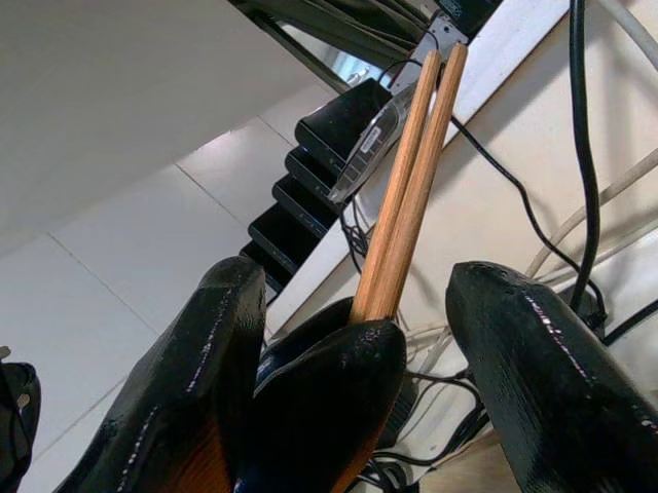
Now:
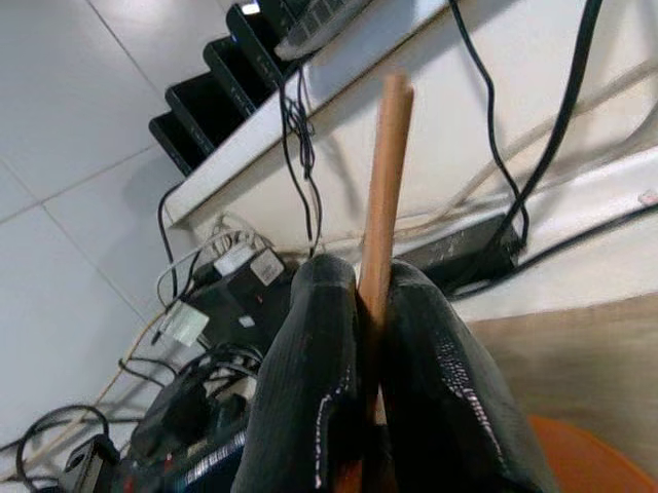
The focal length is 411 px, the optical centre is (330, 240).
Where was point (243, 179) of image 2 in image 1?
[325, 288]
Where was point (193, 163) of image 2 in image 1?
[283, 281]
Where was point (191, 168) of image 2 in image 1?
[282, 285]
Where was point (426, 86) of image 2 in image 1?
[464, 189]
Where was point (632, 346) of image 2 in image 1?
out of view
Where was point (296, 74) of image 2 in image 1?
[350, 203]
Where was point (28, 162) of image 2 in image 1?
[153, 310]
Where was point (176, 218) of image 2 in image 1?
[275, 330]
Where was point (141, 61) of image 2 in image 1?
[223, 201]
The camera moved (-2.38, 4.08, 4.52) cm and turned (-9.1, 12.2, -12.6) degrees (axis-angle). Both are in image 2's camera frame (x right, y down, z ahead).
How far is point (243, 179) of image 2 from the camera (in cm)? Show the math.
Same point in image 1: (325, 288)
Lens distortion: small
Without the rotation = (325, 288) rotated by (9.1, -12.2, 12.6) degrees = (233, 211)
Disparity in y = 211 − 179 = 32 px
Pixels from centre = 211 − 240 = -29 px
Depth = (focal length × move down − pixels from centre × move ahead) / disparity = (411 × 4.08 − (-29) × 4.52) / 32 = (1676.88 − (-131.08)) / 32 = 1807.96 / 32 = 56.5 cm
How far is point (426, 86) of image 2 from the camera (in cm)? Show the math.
Same point in image 1: (464, 189)
Lens distortion: small
Without the rotation = (464, 189) rotated by (9.1, -12.2, 12.6) degrees = (390, 146)
Disparity in y = 146 − 86 = 60 px
Pixels from centre = 146 − 240 = -94 px
Depth = (focal length × move down − pixels from centre × move ahead) / disparity = (411 × 4.08 − (-94) × 4.52) / 60 = (1676.88 − (-424.88)) / 60 = 2101.76 / 60 = 35.0 cm
